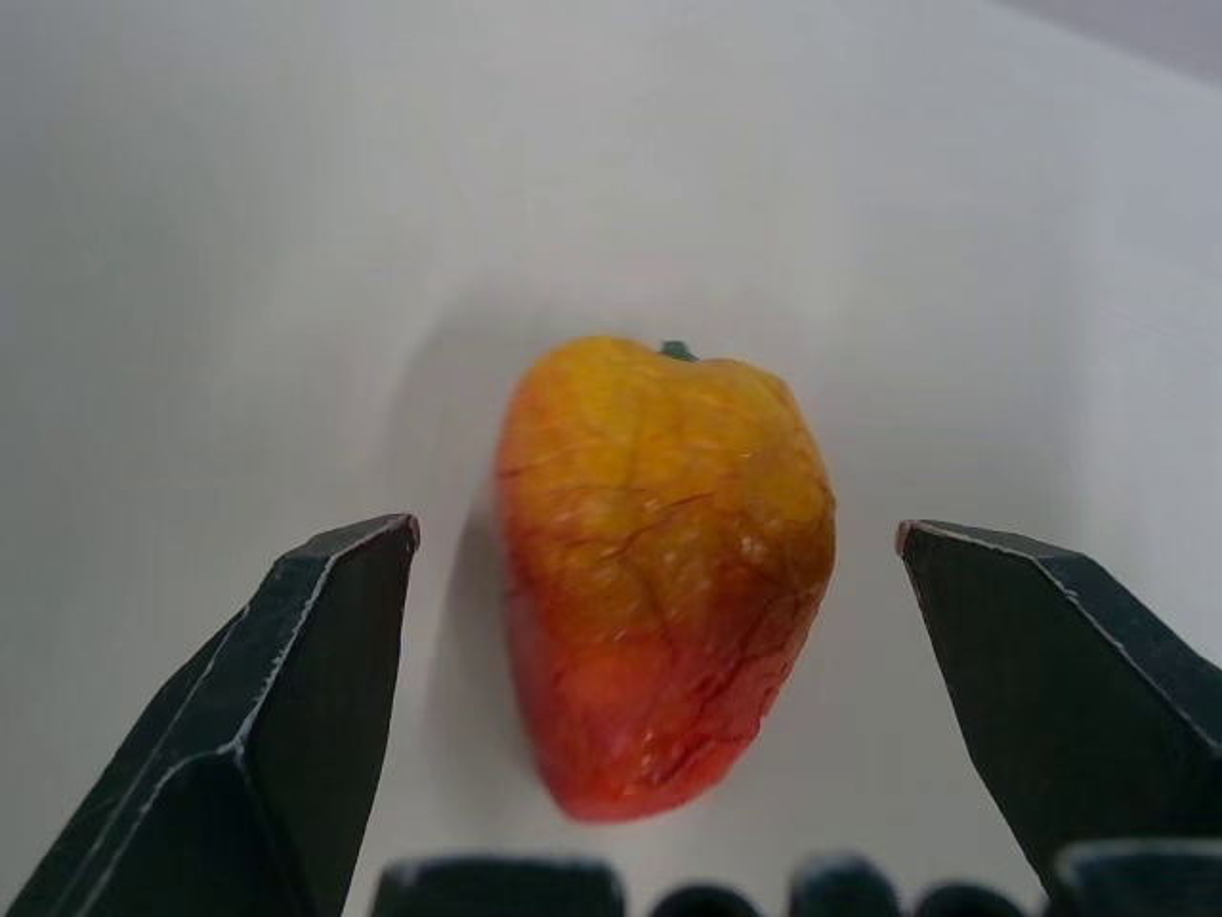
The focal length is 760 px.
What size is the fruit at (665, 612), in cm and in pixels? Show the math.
True size: about 6.3 cm
Endpoints: (665, 354), (665, 810)
Size in pixels = 810 - 354 = 456 px
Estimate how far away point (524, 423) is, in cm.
10.6
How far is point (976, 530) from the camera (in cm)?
9.4
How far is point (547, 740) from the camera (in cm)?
10.0
